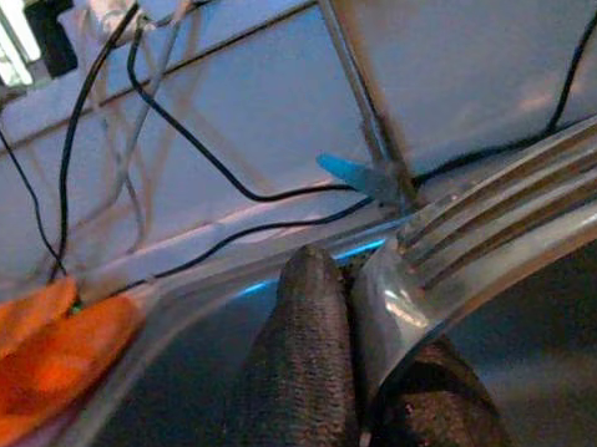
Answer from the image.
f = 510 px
Out of the spot at 112,46 and the tines at 537,196, the one further from the camera is the spot at 112,46.
From the viewpoint of this photo, the spot at 229,6 is 0.439 m away.
Between the spot at 377,13 and the spot at 72,62, the lens is nearest to the spot at 377,13.
The spot at 298,333 has a depth from the camera of 0.067 m.
